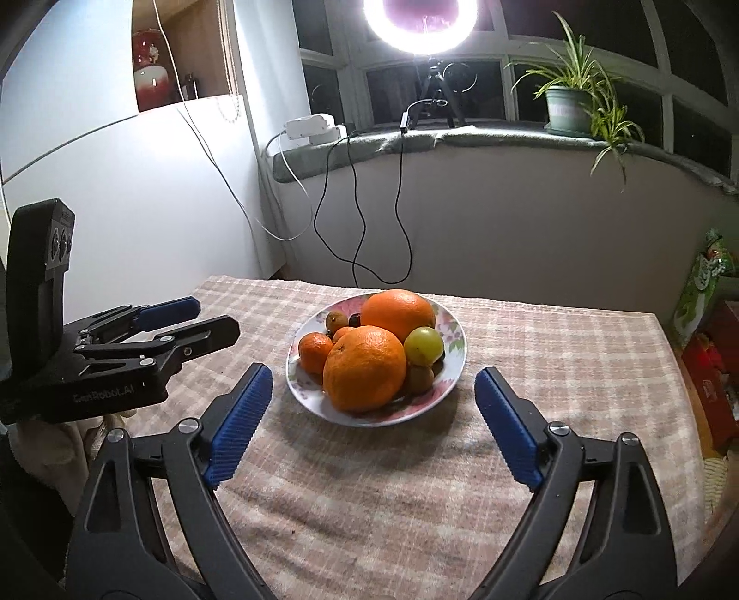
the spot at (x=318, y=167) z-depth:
611 millimetres
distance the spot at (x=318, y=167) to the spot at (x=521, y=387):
597 millimetres
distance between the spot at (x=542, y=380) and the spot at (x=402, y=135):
513 millimetres
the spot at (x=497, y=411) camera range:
91 millimetres
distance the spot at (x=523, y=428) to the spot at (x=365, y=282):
683 millimetres
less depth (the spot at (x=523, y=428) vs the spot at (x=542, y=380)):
The spot at (x=523, y=428)
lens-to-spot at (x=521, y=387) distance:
235 millimetres
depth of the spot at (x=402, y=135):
524 millimetres
